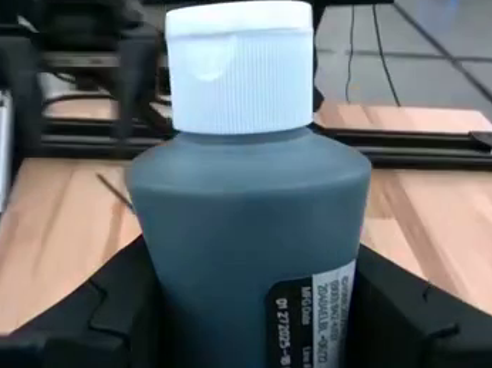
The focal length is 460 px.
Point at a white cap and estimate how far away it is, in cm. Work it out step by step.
Position in the image: (239, 44)
Edge pixels: (170, 73), (311, 62)
Size in the image = sqrt((311 - 170)^2 + (73 - 62)^2) = 141 px
Actual size ≈ 2.4 cm
Depth = focal length * actual size / size in the image = 460 * 2.4 / 141 = 7.8 cm
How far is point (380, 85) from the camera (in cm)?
282.2
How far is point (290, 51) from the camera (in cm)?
7.5
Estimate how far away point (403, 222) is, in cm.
60.1
